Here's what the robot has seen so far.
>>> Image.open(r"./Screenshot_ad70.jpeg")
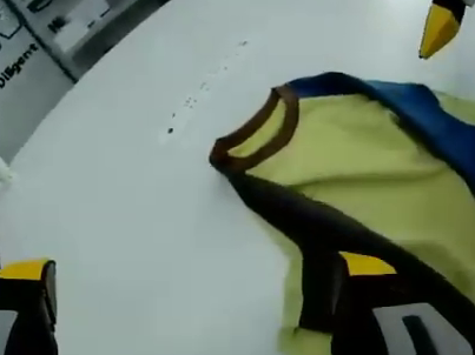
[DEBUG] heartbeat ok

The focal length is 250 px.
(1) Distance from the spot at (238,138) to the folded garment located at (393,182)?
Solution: 7.4 in
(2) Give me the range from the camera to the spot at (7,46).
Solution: 49.1 in
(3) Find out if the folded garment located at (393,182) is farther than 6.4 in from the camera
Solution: yes
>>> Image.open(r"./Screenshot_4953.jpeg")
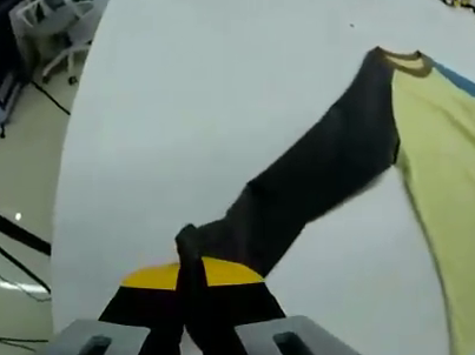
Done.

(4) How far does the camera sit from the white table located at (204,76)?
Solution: 11.3 in
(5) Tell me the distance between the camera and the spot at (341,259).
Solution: 7.2 in
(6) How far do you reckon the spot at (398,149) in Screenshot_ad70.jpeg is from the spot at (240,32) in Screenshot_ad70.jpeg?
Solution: 15.7 in
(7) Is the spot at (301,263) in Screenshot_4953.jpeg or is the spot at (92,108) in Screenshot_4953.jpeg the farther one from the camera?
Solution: the spot at (92,108) in Screenshot_4953.jpeg
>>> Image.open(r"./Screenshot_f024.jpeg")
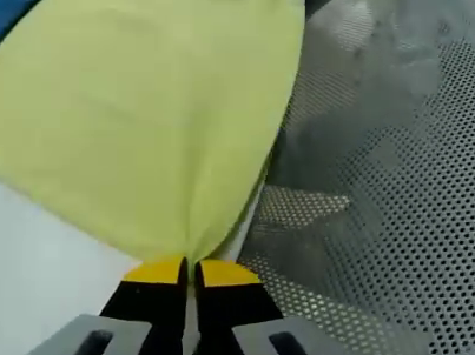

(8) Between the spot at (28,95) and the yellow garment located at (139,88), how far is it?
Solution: 3.1 in
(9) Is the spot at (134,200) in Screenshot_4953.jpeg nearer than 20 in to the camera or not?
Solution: yes
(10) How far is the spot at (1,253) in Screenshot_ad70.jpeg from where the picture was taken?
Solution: 14.7 in
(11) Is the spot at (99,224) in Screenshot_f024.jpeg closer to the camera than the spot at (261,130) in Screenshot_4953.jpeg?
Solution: yes
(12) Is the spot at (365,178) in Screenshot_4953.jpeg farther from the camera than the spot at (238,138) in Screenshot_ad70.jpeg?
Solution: no
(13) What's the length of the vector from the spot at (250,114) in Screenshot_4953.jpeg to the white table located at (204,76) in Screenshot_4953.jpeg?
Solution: 3.3 in
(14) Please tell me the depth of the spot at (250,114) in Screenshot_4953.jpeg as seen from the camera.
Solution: 10.1 in
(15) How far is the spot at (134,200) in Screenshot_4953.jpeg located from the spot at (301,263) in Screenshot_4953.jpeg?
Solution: 5.8 in
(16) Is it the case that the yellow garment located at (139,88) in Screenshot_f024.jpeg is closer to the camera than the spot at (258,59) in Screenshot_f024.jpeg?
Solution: yes
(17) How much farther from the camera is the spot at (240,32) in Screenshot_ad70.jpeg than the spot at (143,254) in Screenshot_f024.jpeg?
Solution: 13.6 in
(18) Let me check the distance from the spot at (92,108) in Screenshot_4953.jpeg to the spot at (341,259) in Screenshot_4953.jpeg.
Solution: 12.2 in
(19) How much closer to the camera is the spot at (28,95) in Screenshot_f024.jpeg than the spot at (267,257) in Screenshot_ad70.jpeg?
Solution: 4.7 in
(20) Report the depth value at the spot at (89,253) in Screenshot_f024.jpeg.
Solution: 4.3 in
